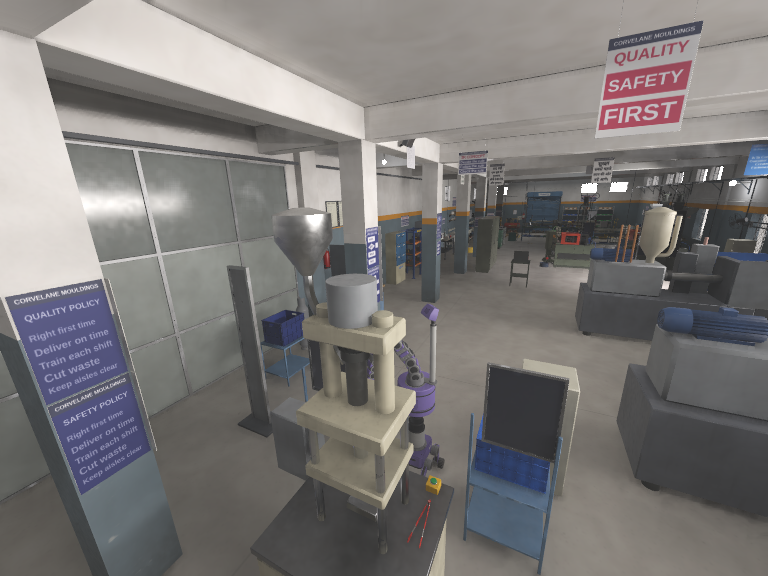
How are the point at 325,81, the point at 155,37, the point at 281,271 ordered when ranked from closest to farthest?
the point at 155,37 < the point at 325,81 < the point at 281,271

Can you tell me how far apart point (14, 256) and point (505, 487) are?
3231mm

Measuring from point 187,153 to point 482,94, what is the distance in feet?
12.51

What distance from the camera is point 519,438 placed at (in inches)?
81.71

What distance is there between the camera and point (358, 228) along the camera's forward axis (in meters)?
4.52

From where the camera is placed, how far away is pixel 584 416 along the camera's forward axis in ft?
12.57

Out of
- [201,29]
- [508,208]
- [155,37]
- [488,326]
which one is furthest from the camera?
[508,208]

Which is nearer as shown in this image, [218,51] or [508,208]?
[218,51]

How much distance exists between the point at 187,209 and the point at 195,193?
0.26 meters

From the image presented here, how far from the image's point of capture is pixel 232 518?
2.71 meters

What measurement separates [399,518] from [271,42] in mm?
3435

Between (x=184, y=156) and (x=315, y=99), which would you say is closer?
(x=315, y=99)

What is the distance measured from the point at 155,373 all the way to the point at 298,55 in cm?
406.7

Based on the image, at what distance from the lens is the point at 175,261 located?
409.6 centimetres

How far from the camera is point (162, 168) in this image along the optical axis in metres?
3.85

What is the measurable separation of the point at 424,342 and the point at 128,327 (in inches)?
175.83

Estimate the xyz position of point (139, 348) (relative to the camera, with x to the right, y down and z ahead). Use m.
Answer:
(-3.014, 0.746, 3.801)

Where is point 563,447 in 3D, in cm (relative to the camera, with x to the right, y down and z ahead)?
(156.3, 138.9, 268.4)

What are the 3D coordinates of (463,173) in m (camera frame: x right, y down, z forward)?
(1.481, -2.133, 5.744)

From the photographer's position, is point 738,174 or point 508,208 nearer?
point 738,174

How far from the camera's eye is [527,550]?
226.7 centimetres

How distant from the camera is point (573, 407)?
8.396ft

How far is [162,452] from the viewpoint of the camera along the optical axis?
3.45 metres
